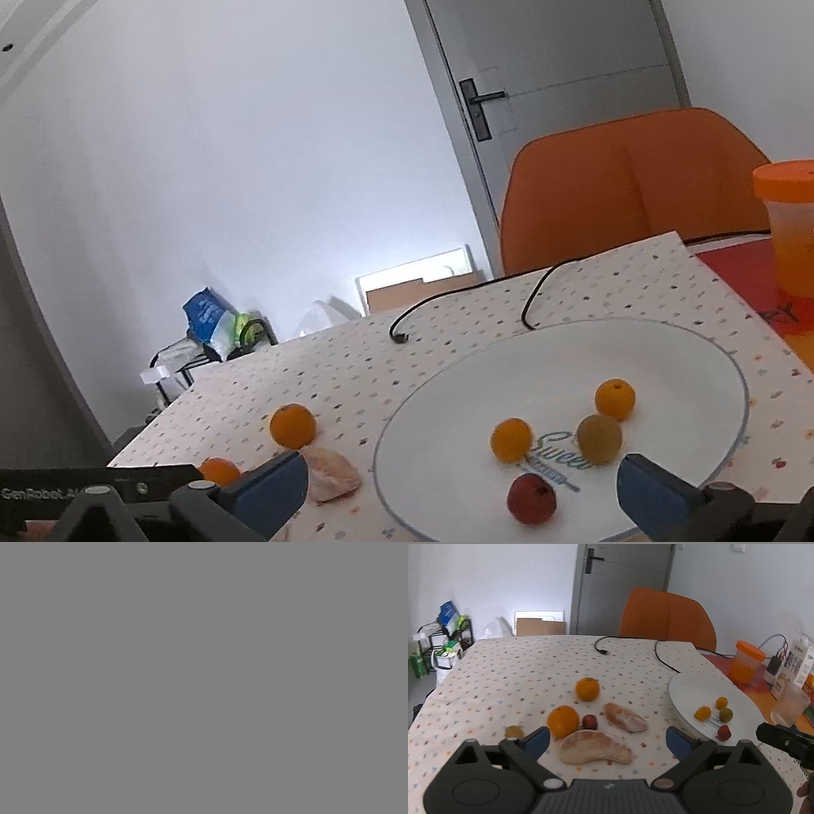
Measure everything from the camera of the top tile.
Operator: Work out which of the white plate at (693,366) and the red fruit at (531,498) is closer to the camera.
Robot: The red fruit is in front.
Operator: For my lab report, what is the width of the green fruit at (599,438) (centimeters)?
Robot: The green fruit at (599,438): about 2.5 centimeters.
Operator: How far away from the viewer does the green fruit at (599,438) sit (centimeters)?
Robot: Maybe 24.8 centimeters.
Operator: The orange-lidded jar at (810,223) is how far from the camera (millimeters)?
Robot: I'd say 306 millimeters.
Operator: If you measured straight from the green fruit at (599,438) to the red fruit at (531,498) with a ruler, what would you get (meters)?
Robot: I get 0.054 meters.
